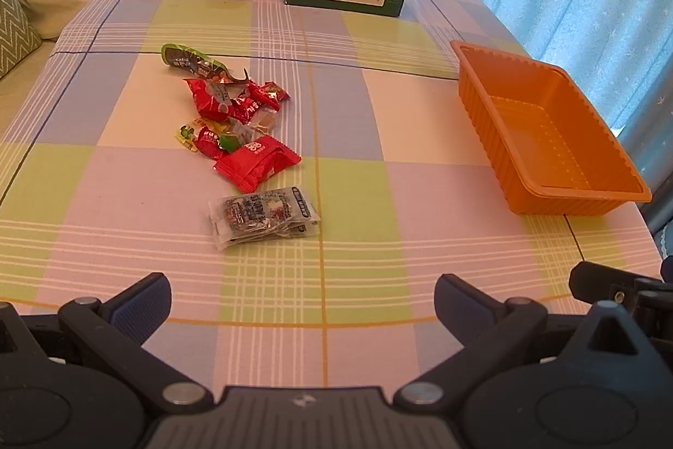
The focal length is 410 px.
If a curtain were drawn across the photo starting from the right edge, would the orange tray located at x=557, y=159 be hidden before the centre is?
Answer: yes
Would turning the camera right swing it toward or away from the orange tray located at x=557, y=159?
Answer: toward
